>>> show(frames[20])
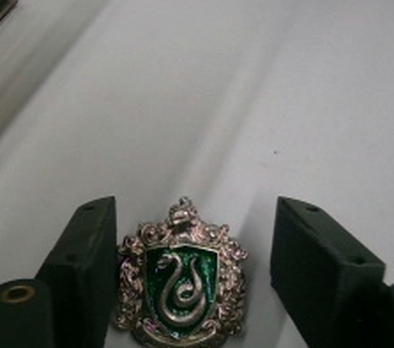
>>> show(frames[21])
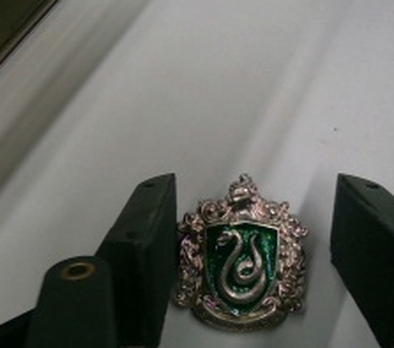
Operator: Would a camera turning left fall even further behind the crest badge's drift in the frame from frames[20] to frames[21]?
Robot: Yes
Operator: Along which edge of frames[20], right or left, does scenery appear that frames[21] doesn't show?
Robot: Right
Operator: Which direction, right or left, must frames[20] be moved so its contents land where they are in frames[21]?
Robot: Right
